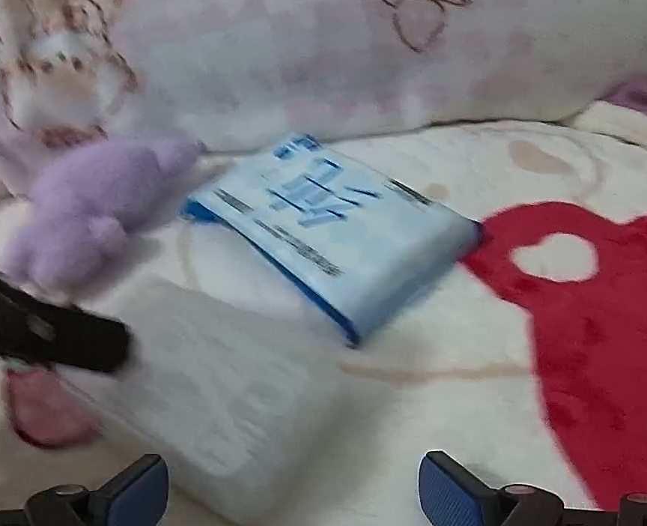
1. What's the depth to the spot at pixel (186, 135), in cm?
32.2 cm
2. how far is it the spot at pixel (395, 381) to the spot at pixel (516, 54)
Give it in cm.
21.6 cm
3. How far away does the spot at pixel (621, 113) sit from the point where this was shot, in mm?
303 mm
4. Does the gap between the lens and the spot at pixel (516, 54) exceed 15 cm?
Yes
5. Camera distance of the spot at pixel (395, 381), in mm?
193 mm
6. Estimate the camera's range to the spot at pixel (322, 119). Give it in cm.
32.1 cm
